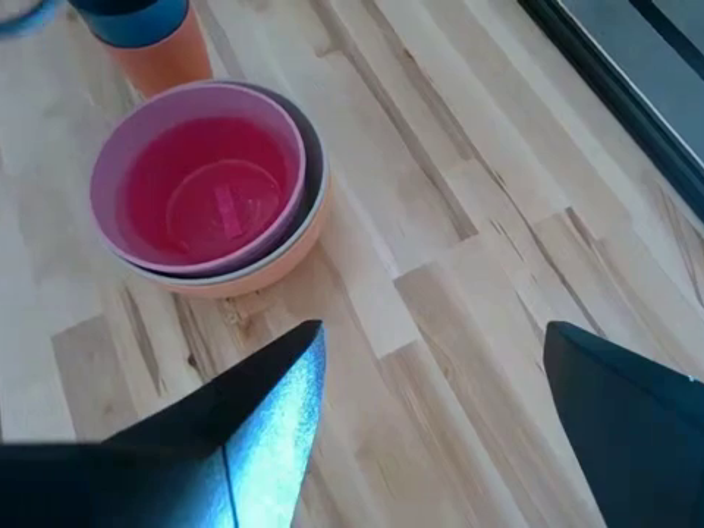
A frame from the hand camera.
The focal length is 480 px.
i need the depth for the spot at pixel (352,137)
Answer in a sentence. The estimated depth of the spot at pixel (352,137) from the camera is 45.0 centimetres.
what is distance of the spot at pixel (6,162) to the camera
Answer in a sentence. In camera coordinates, the spot at pixel (6,162) has a depth of 46.0 centimetres.
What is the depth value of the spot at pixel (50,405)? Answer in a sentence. From where the picture was taken, the spot at pixel (50,405) is about 37.8 centimetres away.
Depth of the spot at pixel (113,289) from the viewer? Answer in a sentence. In this image, the depth of the spot at pixel (113,289) is roughly 40.8 centimetres.
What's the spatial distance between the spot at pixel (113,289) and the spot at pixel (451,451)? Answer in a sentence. The distance of the spot at pixel (113,289) from the spot at pixel (451,451) is about 29.9 centimetres.
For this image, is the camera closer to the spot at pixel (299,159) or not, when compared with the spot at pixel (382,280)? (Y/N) Y
